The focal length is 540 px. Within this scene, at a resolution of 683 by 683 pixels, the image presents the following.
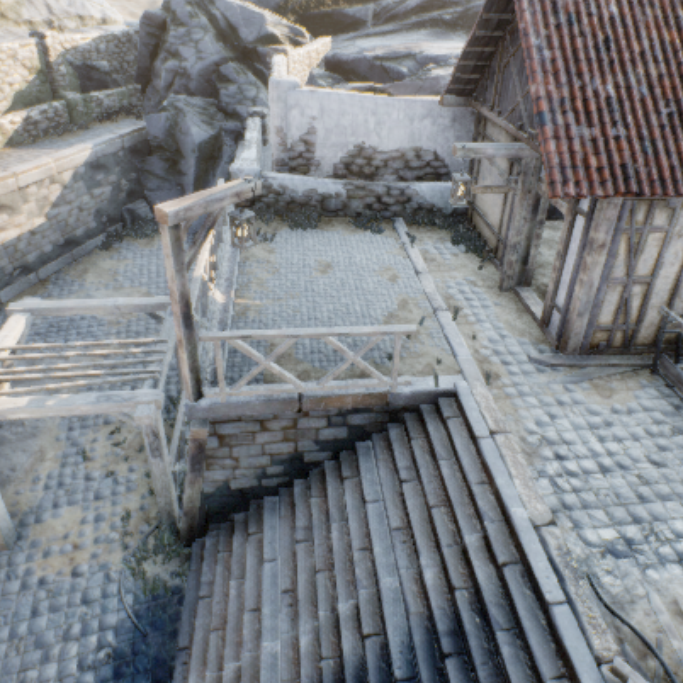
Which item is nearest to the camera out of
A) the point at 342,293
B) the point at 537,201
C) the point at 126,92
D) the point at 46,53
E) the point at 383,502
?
the point at 383,502

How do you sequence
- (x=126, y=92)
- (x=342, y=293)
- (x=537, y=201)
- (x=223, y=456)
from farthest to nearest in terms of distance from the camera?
(x=126, y=92), (x=342, y=293), (x=537, y=201), (x=223, y=456)

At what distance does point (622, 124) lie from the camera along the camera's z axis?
24.5 ft

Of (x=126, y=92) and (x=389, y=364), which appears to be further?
(x=126, y=92)

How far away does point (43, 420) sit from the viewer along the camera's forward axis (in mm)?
12492

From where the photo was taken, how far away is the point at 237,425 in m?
8.57

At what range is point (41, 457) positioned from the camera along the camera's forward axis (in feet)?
38.2

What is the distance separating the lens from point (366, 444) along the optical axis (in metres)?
9.02

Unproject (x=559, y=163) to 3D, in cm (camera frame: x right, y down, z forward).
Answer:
(308, -251, 725)

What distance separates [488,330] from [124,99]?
64.6 ft

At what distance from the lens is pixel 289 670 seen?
733 cm

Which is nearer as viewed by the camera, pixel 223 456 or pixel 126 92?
pixel 223 456

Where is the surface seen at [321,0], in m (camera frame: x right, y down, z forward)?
(-0.94, -16.57, 24.51)

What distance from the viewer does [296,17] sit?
944 inches

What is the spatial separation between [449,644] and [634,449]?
11.7ft

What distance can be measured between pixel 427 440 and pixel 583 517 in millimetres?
2394

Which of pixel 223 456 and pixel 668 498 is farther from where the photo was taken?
pixel 223 456

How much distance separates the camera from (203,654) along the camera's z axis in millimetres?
8380

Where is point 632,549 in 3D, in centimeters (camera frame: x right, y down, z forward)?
(329, 229, 633)

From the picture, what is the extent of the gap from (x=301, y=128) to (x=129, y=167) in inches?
387

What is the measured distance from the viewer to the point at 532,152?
29.7 ft

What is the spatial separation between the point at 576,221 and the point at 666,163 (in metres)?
1.48

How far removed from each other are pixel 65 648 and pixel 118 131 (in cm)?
1647
